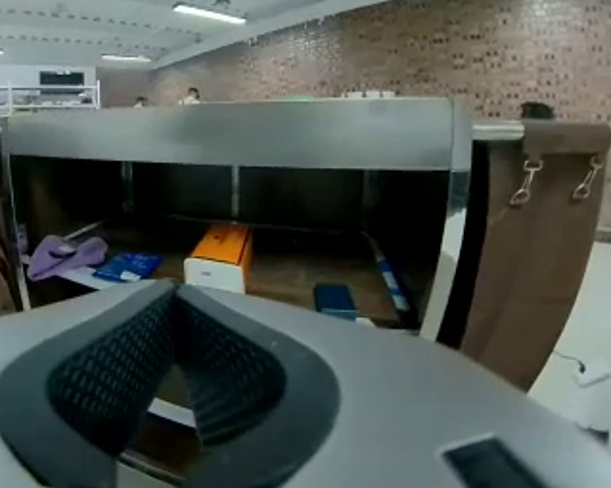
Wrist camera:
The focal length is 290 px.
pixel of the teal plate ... No teal plate in view
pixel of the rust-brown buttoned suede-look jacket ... Not in this picture
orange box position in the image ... column 225, row 255
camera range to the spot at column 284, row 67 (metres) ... 3.789
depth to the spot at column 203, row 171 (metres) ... 0.777
